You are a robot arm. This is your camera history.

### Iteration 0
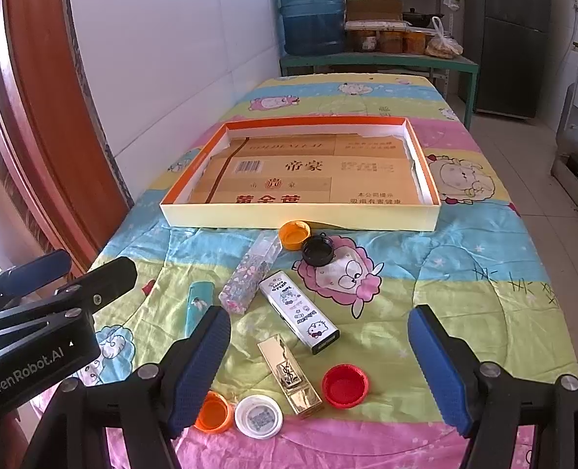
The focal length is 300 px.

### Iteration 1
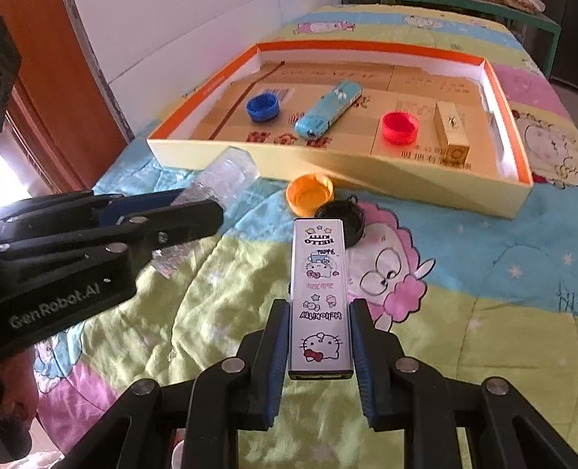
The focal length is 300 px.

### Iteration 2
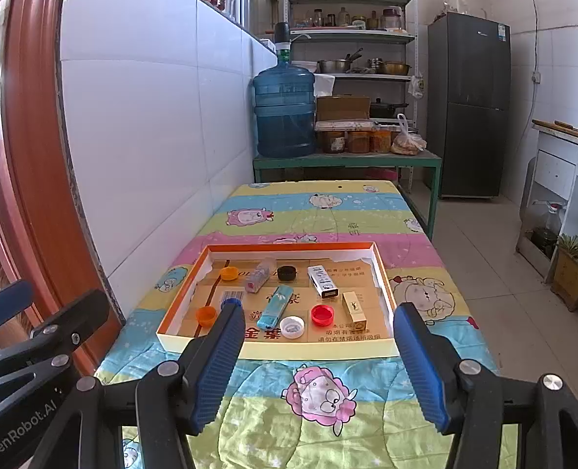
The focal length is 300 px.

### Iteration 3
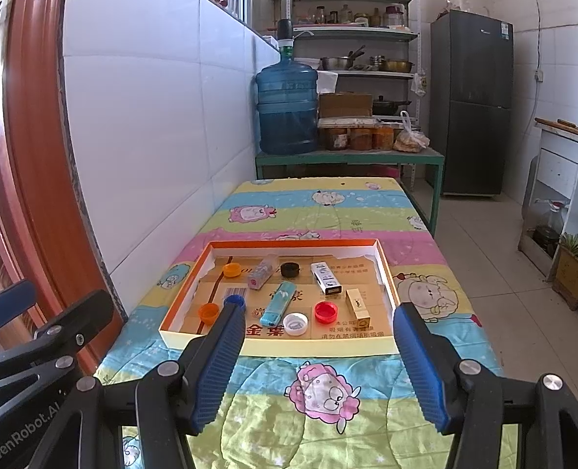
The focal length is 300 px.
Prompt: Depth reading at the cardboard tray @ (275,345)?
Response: About 12.7 inches

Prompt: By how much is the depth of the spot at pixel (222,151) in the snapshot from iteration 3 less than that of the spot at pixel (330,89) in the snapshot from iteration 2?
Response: 24.9 inches

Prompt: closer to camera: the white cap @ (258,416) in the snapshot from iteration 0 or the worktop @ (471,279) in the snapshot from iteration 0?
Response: The white cap

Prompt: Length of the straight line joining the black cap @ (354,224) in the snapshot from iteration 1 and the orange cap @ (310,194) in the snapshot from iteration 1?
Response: About 1.6 inches

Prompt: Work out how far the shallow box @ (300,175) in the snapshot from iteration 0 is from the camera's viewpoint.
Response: About 14.8 inches

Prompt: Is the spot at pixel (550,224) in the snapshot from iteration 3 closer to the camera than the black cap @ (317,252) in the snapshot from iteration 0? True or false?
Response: False

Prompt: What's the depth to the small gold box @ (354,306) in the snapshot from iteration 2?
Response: About 15.0 inches

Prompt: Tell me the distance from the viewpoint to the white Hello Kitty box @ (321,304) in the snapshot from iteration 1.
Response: About 4.7 inches

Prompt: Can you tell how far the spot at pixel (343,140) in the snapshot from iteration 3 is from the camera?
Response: About 48.8 inches

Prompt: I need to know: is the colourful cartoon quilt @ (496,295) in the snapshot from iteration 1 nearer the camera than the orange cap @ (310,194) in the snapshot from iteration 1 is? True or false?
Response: True

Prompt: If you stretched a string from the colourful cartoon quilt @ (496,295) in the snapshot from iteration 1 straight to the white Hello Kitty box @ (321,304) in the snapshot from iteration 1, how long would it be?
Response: About 4.1 inches

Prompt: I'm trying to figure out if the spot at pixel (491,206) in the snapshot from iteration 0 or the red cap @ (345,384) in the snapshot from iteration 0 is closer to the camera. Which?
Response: The red cap @ (345,384) in the snapshot from iteration 0

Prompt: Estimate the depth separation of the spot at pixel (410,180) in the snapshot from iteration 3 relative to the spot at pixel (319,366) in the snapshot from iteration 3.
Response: About 77.9 inches

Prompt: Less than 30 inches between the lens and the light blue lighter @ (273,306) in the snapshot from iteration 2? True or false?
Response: True

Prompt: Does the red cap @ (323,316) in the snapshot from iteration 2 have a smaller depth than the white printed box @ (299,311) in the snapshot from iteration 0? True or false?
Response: False

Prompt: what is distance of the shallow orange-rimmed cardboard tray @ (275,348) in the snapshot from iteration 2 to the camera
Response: About 12.7 inches

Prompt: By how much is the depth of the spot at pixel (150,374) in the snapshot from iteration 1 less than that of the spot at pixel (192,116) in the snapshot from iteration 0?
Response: 14.9 inches

